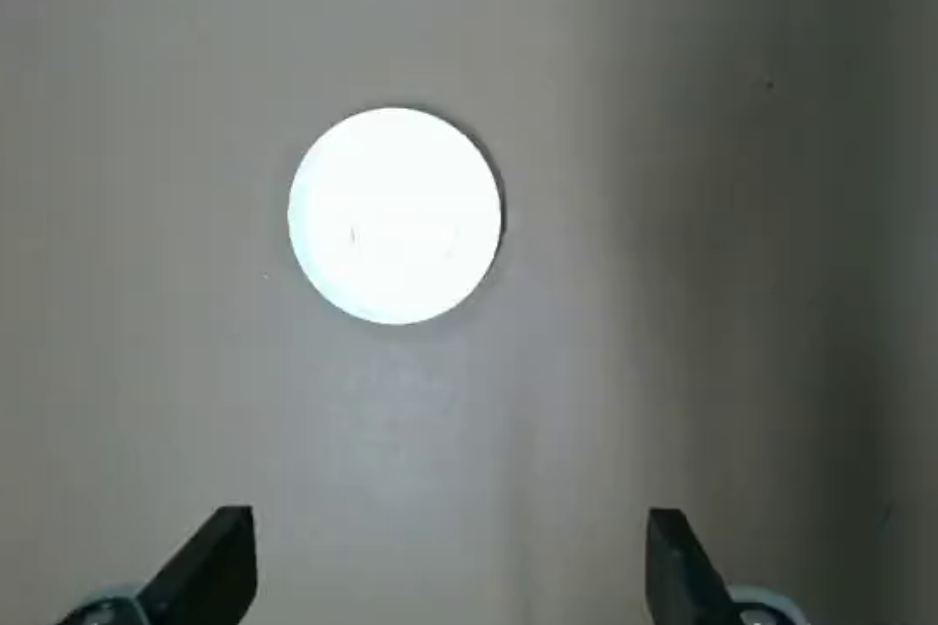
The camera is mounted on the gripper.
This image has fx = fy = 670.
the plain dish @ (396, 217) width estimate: 19 cm
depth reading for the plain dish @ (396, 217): 59 cm
